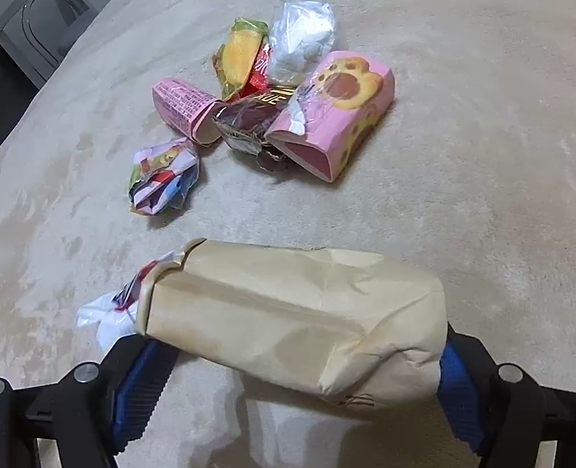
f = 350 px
Does the spot at (x=537, y=55) lie beyond 32 centimetres of the camera? Return a boolean. false
Verify: the spot at (x=305, y=261) has smaller depth from the camera than the spot at (x=78, y=459). Return a boolean. false
Quick check: how far is the spot at (x=448, y=151) from the spot at (x=78, y=459)? 17.3 centimetres
which one is more distant the spot at (x=143, y=11) or the spot at (x=495, y=309) the spot at (x=143, y=11)
The spot at (x=448, y=151) vs the spot at (x=402, y=271): is the first one farther from the camera? Return a boolean. true
